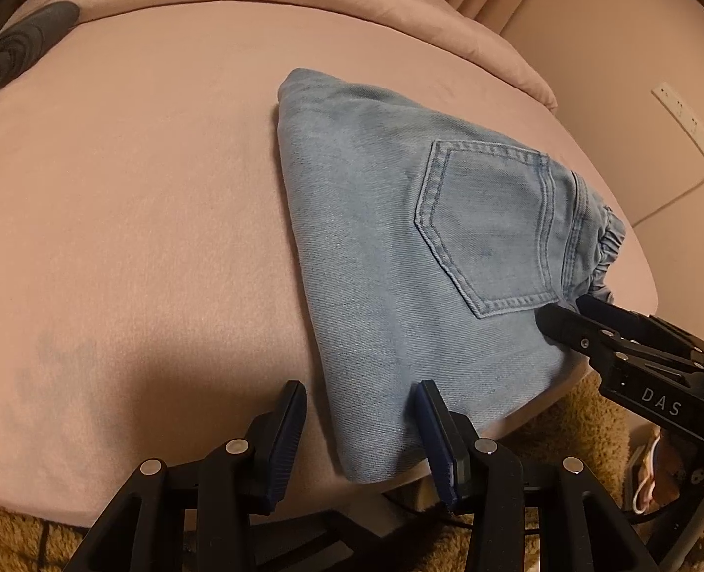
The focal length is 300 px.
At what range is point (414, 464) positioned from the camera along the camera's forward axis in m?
0.101

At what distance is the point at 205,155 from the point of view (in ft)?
0.481

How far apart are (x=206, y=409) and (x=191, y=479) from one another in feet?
0.131

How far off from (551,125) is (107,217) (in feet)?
2.590

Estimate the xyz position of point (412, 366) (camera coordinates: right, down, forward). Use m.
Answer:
(0.025, 0.033, 0.118)

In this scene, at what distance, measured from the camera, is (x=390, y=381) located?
0.357 feet

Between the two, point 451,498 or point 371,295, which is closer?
point 451,498

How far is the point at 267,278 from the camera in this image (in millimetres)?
129

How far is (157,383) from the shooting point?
9.3cm

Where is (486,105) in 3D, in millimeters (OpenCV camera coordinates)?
(198, -274, 359)

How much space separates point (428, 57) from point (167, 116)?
0.433 m

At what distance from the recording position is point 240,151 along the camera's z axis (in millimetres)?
156

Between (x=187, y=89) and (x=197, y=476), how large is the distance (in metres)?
0.243

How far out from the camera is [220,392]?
0.101m

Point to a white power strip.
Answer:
[693, 120]

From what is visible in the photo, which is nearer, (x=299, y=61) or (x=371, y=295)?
(x=371, y=295)

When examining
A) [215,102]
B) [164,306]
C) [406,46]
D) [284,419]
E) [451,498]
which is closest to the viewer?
[451,498]

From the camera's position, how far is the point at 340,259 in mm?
123
